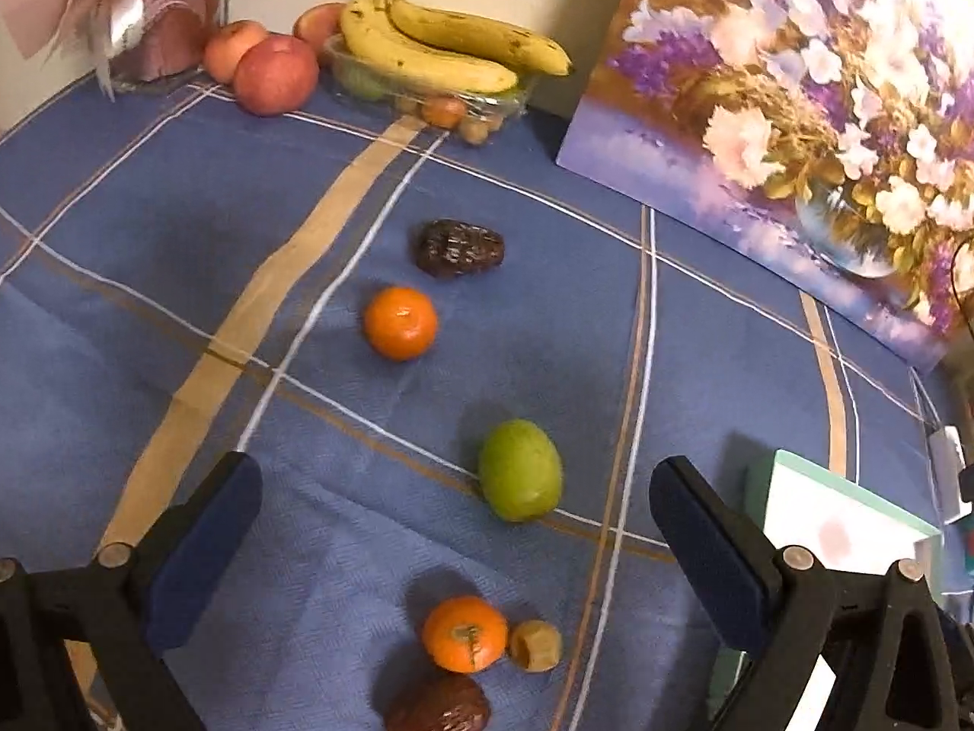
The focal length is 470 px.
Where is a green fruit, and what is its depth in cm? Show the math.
Location: (518, 460)
Edges: (480, 482), (559, 458)
Apparent size = sqrt((559 - 480)^2 + (482 - 458)^2) = 83 px
True size: about 3.8 cm
Distance from the camera = focal length * true size / apparent size = 470 * 3.8 / 83 = 21.5 cm
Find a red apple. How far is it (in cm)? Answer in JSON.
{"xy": [276, 75], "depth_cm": 33.1}
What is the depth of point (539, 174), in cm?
38.0
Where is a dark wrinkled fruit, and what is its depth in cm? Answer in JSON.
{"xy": [445, 712], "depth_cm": 13.5}
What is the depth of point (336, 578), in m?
0.181
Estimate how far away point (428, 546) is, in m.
0.199
